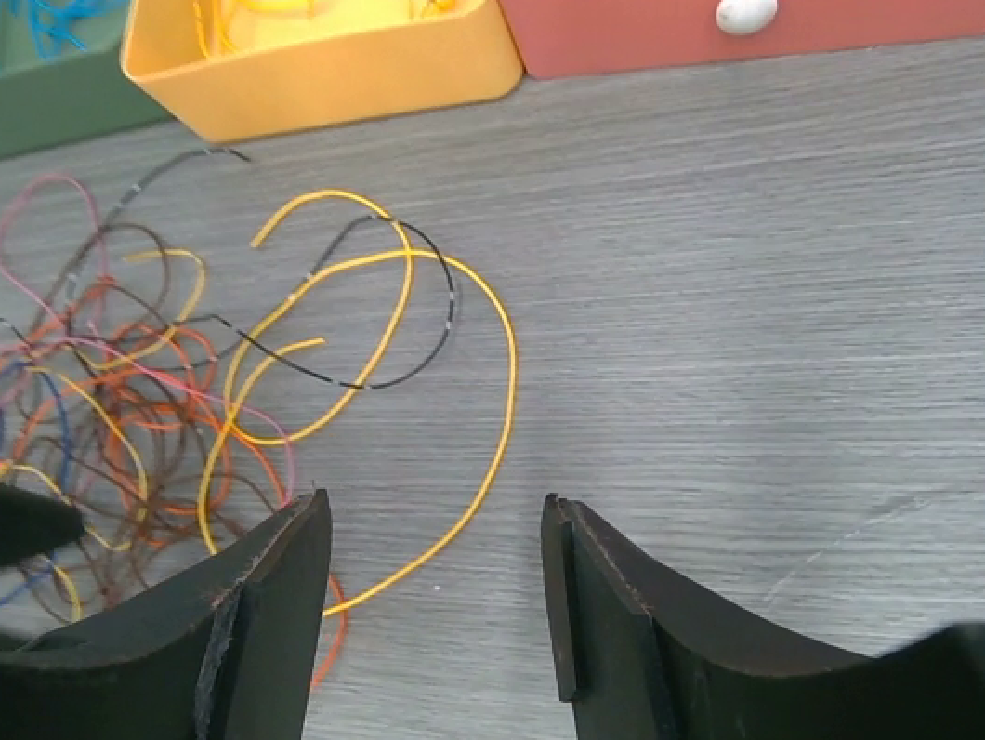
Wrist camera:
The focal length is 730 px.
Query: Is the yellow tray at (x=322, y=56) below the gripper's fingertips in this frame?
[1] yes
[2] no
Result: [2] no
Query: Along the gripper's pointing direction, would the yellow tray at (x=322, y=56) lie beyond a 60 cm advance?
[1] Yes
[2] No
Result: [2] No
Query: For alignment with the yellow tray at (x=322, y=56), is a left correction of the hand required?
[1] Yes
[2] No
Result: [1] Yes
